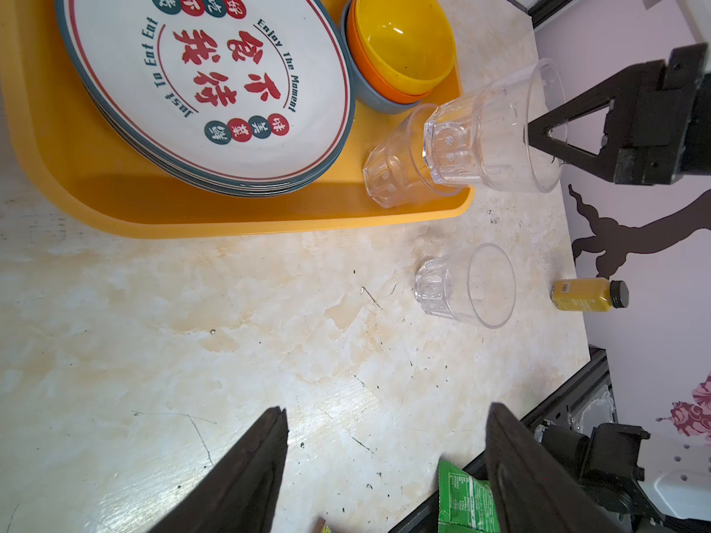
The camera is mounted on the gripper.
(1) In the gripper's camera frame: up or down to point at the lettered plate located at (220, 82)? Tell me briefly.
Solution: Direction: up.
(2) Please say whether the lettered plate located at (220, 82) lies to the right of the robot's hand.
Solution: no
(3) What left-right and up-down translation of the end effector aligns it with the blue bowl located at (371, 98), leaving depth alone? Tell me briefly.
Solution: That's 0.007 m left and 0.083 m up.
